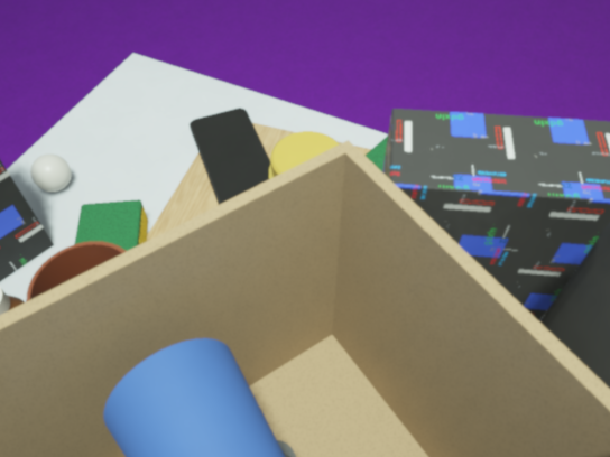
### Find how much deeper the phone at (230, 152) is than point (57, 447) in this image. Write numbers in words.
twenty-six centimetres

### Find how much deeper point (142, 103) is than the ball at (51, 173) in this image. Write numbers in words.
eleven centimetres

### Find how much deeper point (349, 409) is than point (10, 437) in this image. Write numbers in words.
fourteen centimetres

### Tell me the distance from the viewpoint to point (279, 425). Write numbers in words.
forty-three centimetres

